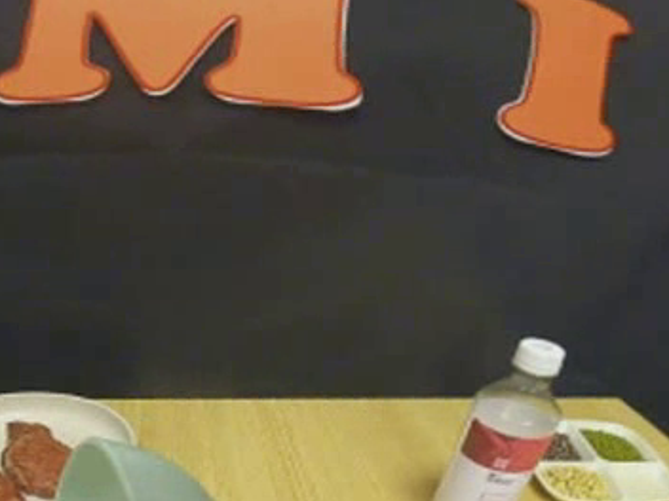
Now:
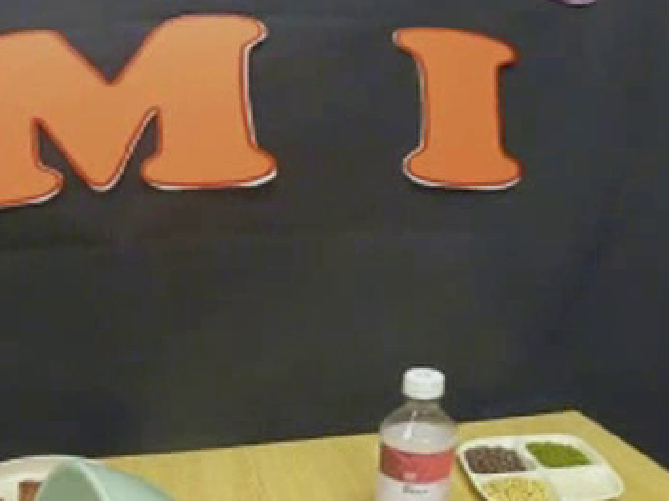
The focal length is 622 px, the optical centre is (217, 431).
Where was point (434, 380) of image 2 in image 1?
[552, 355]
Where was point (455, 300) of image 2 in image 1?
[522, 265]
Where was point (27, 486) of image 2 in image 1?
[17, 429]
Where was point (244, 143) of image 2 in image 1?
[331, 65]
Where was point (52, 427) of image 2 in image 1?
[50, 361]
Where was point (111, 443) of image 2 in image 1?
[118, 383]
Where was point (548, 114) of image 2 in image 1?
[652, 93]
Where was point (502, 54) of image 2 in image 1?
[619, 26]
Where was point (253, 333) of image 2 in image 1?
[302, 275]
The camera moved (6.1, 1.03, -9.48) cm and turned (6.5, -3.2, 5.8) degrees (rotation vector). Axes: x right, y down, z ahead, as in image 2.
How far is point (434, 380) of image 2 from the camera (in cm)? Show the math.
Match in image 1: (552, 355)
Lens distortion: too large to triangulate
Depth ≈ 43.2 cm
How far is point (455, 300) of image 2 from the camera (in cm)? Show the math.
Match in image 1: (522, 265)
Lens distortion: too large to triangulate
Depth ≈ 68.6 cm
